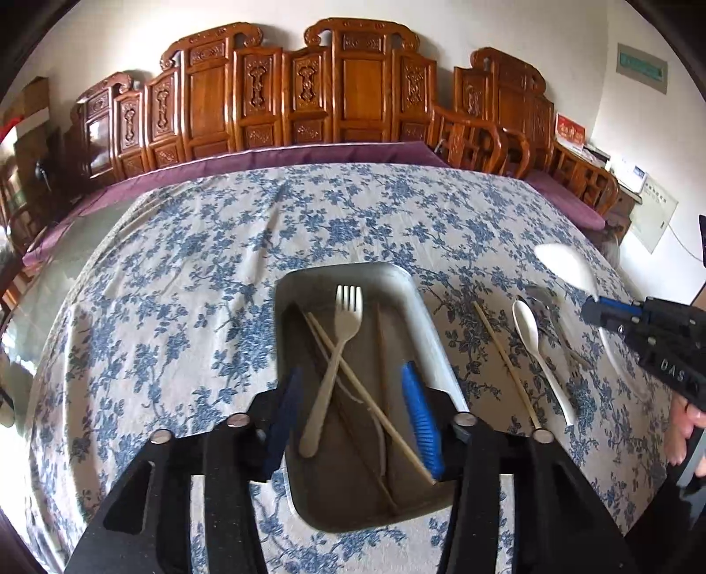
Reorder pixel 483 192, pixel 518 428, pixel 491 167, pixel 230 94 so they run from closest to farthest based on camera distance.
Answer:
pixel 518 428 → pixel 483 192 → pixel 491 167 → pixel 230 94

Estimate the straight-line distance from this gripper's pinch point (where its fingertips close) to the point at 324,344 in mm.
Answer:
123

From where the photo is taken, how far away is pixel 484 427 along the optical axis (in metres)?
0.07

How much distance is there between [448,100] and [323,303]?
132.9 cm

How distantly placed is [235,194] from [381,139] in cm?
89.2

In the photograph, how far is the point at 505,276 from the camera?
334mm

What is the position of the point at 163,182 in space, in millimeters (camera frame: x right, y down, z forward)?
(-753, -472, 813)

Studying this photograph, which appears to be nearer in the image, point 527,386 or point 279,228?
point 527,386

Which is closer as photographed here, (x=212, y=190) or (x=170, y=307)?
(x=170, y=307)

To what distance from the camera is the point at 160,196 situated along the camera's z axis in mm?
467

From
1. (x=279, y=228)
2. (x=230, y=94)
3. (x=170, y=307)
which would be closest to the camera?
(x=170, y=307)

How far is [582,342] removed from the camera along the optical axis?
260 mm

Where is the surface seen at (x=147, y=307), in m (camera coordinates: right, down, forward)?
(-0.255, 0.009, 0.267)

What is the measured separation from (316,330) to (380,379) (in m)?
0.08

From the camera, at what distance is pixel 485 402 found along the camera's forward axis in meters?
0.21

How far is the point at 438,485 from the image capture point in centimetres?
16.8

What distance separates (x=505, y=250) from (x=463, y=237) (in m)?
0.07

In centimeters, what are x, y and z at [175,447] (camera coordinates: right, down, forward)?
(-5.4, 4.5, 6.1)

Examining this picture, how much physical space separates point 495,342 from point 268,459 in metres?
0.26

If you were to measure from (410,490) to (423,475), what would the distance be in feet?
0.06

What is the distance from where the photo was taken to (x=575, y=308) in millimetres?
301

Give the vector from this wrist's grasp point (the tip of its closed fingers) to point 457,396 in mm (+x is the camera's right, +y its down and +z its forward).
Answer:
(72, 31, 37)

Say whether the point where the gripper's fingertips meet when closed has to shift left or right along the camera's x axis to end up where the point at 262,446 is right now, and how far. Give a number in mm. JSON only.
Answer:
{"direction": "left", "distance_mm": 27}

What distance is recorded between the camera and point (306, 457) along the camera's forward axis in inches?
7.13

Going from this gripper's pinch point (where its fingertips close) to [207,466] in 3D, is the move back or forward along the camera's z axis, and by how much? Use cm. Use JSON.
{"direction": "back", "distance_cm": 7.7}

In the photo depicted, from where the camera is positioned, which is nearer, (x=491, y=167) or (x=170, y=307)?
(x=170, y=307)

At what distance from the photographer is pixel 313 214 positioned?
0.41 metres
